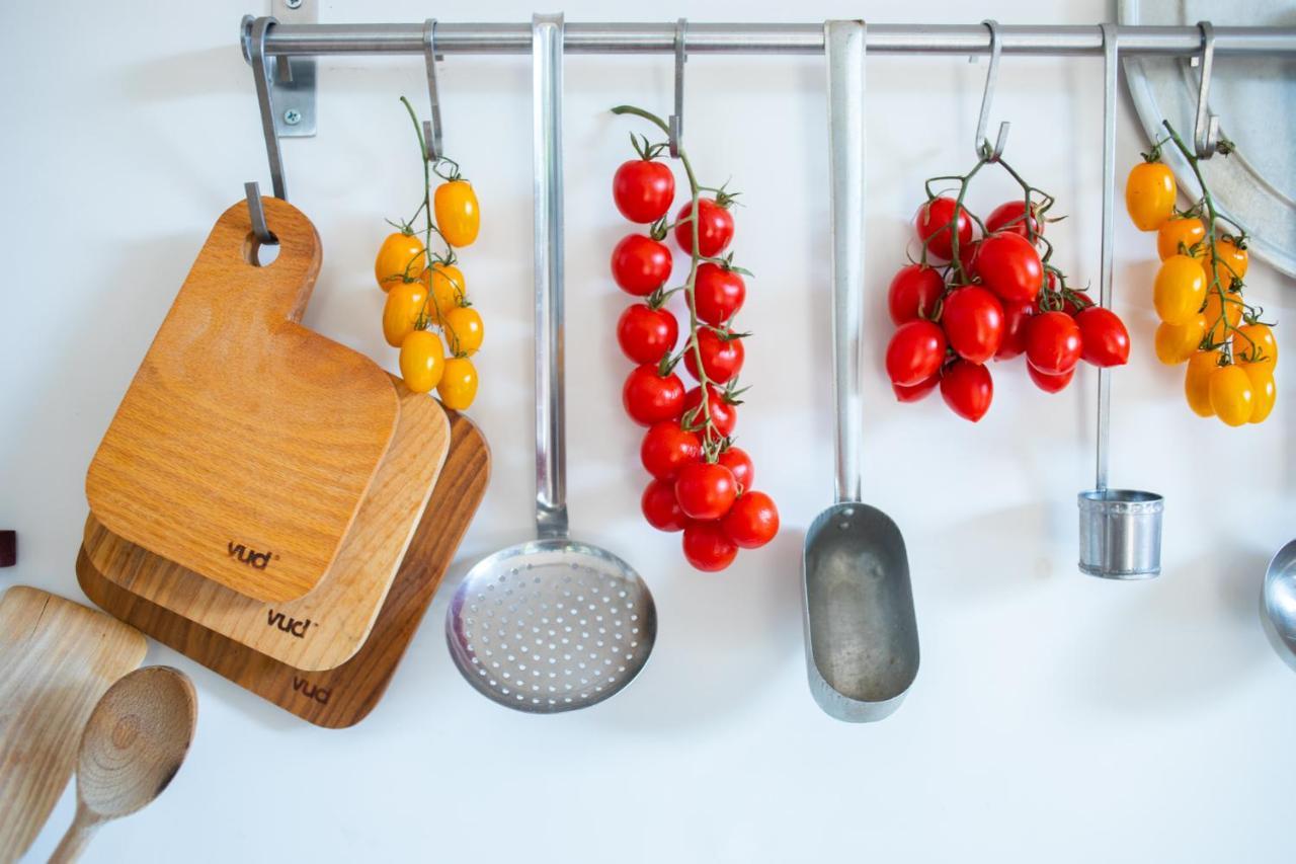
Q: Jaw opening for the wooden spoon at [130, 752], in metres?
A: 0.051 metres, roughly.
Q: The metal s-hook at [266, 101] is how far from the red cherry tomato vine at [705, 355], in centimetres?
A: About 26.6 centimetres apart.
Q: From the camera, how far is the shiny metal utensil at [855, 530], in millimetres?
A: The camera is 599 millimetres from the shiny metal utensil at [855, 530].
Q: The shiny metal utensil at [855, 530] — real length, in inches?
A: 14.6 inches or so.
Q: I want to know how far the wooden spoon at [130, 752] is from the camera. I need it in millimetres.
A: I'd say 565 millimetres.
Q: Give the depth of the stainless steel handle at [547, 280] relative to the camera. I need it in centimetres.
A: The depth is 58.2 centimetres.
